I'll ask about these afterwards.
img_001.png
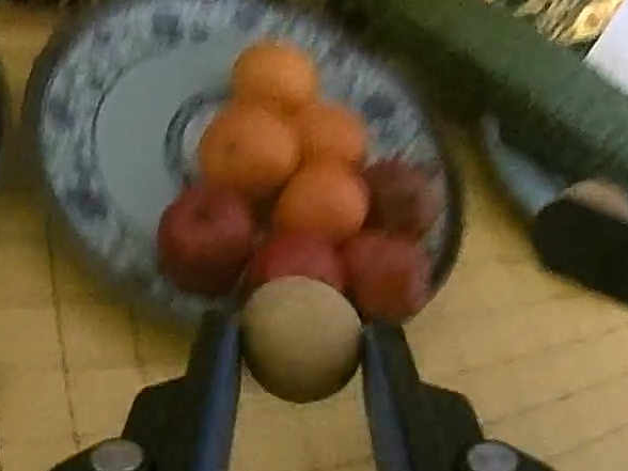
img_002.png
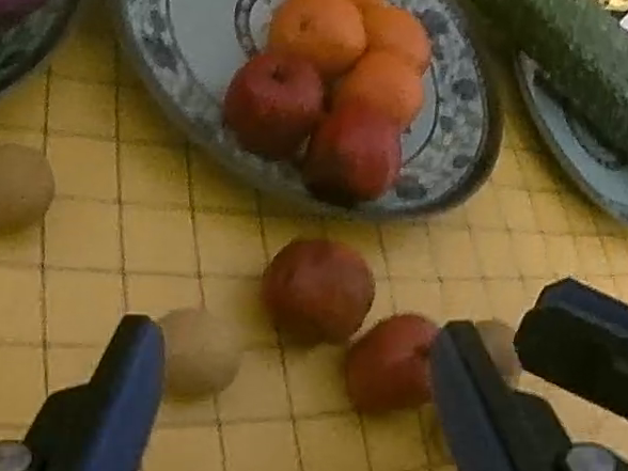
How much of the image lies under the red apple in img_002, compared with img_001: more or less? more
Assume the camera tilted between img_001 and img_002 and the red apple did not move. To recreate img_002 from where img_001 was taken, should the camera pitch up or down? down
